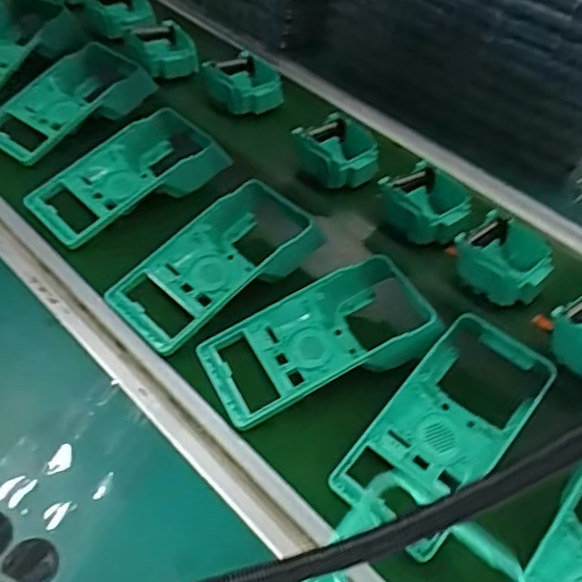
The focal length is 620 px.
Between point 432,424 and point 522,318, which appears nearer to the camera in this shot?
point 432,424

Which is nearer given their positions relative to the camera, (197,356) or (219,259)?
(197,356)

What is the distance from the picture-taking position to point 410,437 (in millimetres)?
436

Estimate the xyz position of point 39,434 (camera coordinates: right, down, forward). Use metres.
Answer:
(-0.176, 0.101, 0.435)

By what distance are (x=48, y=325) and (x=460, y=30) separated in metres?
0.547

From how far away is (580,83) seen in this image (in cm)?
66.2

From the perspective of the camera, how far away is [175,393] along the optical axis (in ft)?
1.516

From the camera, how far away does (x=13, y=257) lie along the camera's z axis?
552 mm

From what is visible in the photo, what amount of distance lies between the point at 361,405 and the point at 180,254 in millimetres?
201

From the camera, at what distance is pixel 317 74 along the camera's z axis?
82.4cm

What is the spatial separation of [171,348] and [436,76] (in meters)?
0.494

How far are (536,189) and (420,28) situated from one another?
0.238 metres

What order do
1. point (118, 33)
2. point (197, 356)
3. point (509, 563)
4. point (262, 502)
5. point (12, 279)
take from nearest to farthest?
point (509, 563) → point (262, 502) → point (197, 356) → point (12, 279) → point (118, 33)

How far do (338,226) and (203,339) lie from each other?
0.752 ft

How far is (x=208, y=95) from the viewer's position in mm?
734

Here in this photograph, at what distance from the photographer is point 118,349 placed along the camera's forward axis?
48.2 cm

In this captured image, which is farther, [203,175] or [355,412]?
[203,175]

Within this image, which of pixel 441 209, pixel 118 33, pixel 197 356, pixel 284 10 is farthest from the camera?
pixel 118 33

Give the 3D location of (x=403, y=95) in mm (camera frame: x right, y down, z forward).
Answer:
(144, -251, 796)

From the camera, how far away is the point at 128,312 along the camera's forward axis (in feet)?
1.663

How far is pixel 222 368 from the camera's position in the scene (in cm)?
46.5

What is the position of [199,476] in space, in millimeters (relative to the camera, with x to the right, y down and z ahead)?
(-61, 124, 414)

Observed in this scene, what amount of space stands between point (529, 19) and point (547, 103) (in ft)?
0.314
